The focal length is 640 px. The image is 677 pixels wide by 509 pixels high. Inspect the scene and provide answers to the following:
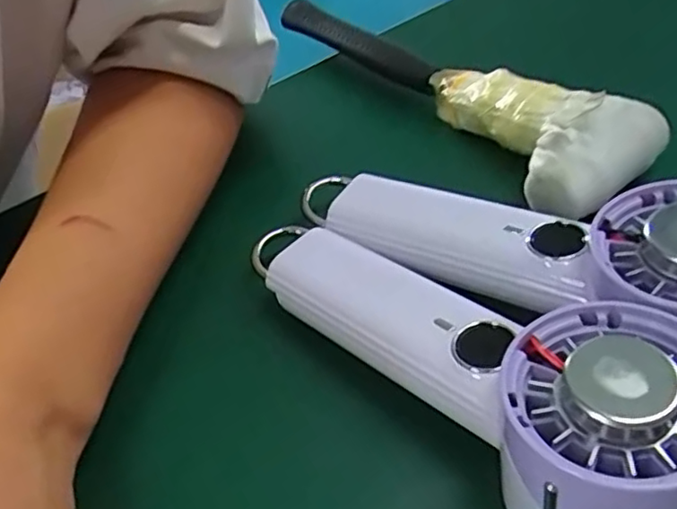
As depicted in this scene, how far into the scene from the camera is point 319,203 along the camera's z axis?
0.999ft

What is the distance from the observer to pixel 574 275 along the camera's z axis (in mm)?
235

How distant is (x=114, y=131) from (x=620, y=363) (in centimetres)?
22.2

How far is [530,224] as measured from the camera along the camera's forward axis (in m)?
0.253

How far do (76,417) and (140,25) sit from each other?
0.171 m

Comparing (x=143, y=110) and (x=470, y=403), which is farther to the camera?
(x=143, y=110)

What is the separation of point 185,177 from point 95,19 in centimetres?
7.6

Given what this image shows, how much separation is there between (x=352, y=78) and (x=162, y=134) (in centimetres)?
15.0

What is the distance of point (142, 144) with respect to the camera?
0.286m

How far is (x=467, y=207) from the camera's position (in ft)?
0.929

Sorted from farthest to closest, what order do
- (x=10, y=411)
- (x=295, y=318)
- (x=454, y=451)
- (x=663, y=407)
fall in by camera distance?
(x=295, y=318)
(x=454, y=451)
(x=10, y=411)
(x=663, y=407)

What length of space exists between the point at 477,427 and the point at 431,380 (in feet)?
0.071

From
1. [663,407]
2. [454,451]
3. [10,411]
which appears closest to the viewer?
[663,407]

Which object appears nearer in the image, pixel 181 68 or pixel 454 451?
pixel 454 451

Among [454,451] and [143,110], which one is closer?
[454,451]

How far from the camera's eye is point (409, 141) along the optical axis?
0.337 m

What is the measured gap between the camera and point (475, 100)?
1.102ft

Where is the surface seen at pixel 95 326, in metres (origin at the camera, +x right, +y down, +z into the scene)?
(-0.094, 0.028, 0.248)

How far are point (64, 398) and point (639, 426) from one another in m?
0.185

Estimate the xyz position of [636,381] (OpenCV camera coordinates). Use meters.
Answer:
(0.081, 0.034, 0.177)

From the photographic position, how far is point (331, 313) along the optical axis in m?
0.254

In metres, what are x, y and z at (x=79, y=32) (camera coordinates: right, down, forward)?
(-0.108, -0.092, 0.266)

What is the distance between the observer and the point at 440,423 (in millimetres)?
233
